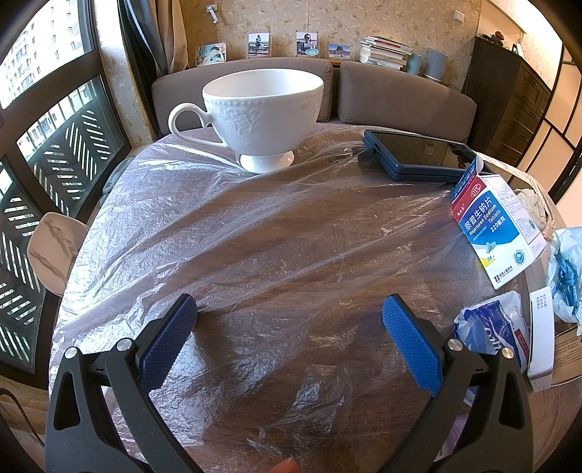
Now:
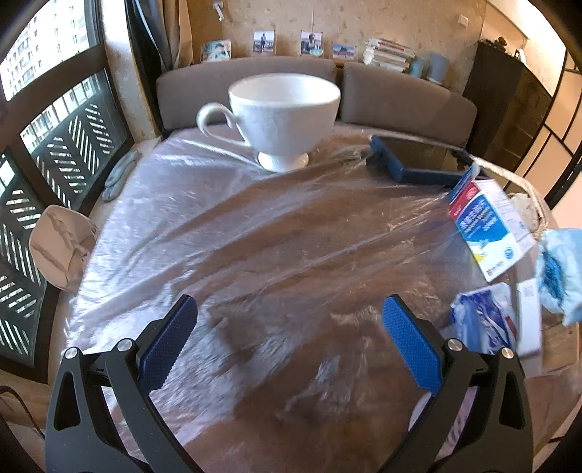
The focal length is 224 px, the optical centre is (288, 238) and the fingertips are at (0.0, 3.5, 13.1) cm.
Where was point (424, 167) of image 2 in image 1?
[422, 163]
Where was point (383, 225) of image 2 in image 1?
[376, 229]
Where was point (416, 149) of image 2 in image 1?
[412, 144]
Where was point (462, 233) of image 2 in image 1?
[466, 235]
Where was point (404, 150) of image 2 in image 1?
[399, 144]
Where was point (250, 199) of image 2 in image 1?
[229, 204]
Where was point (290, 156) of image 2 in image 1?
[274, 156]
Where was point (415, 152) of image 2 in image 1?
[413, 148]
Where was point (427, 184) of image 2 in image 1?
[426, 182]
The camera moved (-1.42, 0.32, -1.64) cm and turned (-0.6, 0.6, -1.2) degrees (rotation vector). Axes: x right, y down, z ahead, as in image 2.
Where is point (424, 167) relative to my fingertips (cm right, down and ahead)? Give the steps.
Same point in image 1: (422, 163)
Lens distortion: too large to triangulate
Depth: about 17.4 cm
Right of the camera: about 12.8 cm
Down from the camera: about -6.6 cm
From the fingertips = (right, down, depth) - fingertips = (12.8, -6.6, 17.4) - (0.0, 3.5, 13.1) = (12.8, -10.1, 4.3) cm
Between the fingers? no
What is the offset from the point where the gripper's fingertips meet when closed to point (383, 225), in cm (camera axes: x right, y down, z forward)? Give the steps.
Same point in image 1: (376, 229)
Lens distortion: small
Corrected for the turn = (376, 229) rotated by (0.6, -0.6, 1.2) degrees = (374, 229)
Disparity in x = 374 - 383 = -9 px, too small to triangulate
Depth: about 15.2 cm
Right of the camera: about 6.9 cm
Down from the camera: about -1.0 cm
From the fingertips = (right, down, depth) - fingertips = (6.9, -1.0, 15.2) - (0.0, 3.5, 13.1) = (6.9, -4.5, 2.1) cm
Between the fingers? no
